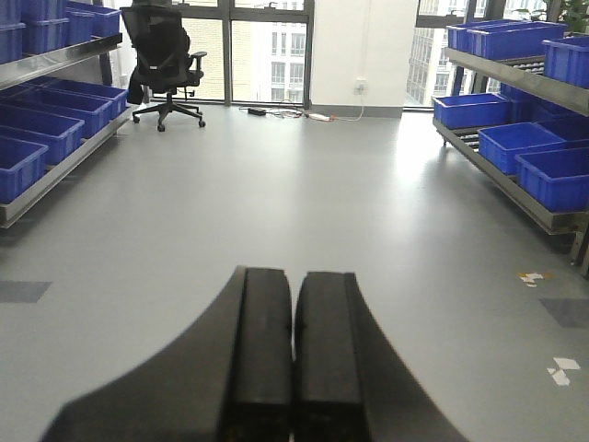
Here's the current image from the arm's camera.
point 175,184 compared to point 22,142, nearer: Point 22,142
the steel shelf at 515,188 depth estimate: 2.28 m
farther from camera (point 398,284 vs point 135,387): Point 398,284
